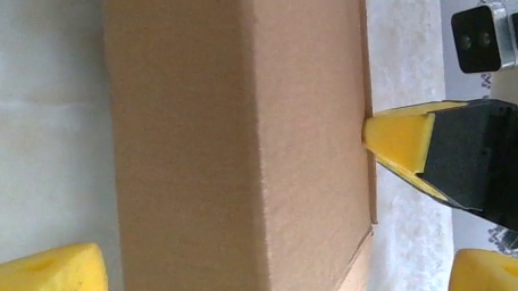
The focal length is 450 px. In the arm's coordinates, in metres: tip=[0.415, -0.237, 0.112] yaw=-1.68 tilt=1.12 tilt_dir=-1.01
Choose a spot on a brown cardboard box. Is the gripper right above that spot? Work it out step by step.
Brown cardboard box: at (237, 50)
Where the gripper would land: (29, 232)
Gap right in the image ≈ 0.009 m
Gap up in the image ≈ 0.051 m
Image right, in the arm's axes = (cos(yaw), sin(yaw)) = (cos(-1.68), sin(-1.68)) = (-0.109, -0.994)
Image up, in the arm's axes = (-sin(yaw), cos(yaw)) = (0.994, -0.109)
Move = gap right × image right + gap up × image up = 0.009 × (-0.109, -0.994) + 0.051 × (0.994, -0.109) = (0.050, -0.015) m
New position = tip + move = (0.415, -0.237) + (0.050, -0.015) = (0.465, -0.252) m
Distance to move = √(0.050² + (-0.015)²) = 0.052 m
Lined up (within 0.02 m)? 0.052 ≥ 0.02, so no
